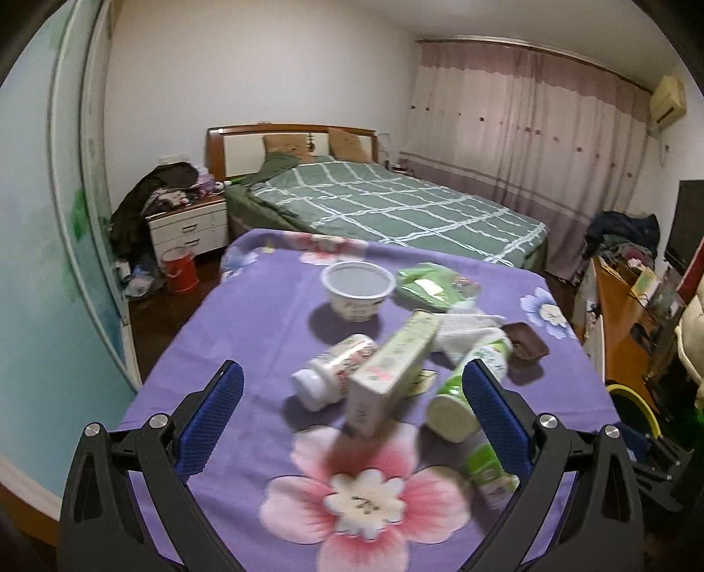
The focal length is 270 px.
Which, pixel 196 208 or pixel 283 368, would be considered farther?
pixel 196 208

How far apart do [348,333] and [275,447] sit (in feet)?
0.563

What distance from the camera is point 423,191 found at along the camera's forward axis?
203.3 cm

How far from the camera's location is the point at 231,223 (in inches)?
69.43

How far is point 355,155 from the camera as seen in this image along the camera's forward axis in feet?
8.172

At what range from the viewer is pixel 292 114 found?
2.071 meters

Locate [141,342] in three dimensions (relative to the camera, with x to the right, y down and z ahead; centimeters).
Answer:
(-114.3, 29.2, 115.0)

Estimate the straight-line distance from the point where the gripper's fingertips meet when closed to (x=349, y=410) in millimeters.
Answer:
106

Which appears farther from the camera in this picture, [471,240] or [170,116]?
[170,116]

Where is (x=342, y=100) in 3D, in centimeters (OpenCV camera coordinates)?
(-7.1, -195.9, 230.8)

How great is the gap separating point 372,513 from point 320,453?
0.228 ft

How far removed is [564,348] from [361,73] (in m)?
3.127

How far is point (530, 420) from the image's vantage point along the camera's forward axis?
0.063 meters

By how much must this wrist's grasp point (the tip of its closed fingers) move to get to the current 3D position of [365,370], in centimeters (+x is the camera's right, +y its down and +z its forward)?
(1.3, 2.6, 6.8)

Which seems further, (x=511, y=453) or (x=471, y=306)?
(x=471, y=306)

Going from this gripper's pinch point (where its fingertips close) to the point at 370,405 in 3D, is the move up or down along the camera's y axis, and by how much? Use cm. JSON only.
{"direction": "down", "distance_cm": 5.2}

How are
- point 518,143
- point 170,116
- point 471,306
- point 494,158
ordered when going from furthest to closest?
point 494,158 → point 518,143 → point 170,116 → point 471,306

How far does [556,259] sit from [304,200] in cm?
257.5

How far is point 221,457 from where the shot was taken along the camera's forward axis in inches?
7.09

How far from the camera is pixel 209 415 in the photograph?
76 millimetres

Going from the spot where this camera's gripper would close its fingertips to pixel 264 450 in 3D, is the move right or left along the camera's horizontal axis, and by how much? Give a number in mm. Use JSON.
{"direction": "left", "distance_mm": 72}

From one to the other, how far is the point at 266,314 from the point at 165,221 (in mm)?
1590

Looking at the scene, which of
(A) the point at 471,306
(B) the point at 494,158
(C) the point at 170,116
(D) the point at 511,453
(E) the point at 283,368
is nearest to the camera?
(D) the point at 511,453

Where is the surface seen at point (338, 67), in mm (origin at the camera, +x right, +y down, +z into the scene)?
(-106, -2264, 2062)

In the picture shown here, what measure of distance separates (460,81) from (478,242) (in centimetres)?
266.5

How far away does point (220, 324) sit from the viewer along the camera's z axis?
32.4 cm

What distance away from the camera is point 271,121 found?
197.2cm
